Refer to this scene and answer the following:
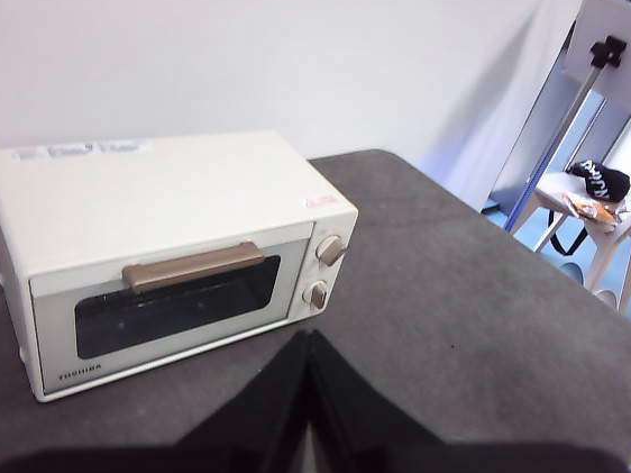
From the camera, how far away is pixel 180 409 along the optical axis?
0.561m

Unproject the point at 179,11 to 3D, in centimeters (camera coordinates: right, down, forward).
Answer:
(-19.4, -32.0, 73.2)

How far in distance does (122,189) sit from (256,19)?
43.7 cm

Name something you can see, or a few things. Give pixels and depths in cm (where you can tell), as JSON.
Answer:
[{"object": "pole", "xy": [612, 41], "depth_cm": 119.7}, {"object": "white-legged stand", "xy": [620, 242]}]

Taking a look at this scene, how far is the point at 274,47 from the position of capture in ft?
2.858

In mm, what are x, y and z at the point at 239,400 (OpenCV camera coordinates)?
(-14, 30, 93)

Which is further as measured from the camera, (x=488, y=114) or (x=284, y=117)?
(x=488, y=114)

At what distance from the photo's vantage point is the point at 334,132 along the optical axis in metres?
1.098

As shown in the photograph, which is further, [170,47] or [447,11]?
[447,11]

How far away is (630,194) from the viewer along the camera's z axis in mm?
2030

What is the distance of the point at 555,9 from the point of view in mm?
1316

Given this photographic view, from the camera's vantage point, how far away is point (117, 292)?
465mm

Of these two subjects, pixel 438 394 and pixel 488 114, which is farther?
pixel 488 114

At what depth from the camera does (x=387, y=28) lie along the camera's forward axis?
3.296 ft

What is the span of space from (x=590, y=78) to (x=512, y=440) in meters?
0.958

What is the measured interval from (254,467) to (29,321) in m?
0.437

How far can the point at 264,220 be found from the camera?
0.531 m

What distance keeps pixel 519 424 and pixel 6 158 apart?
67.1 cm
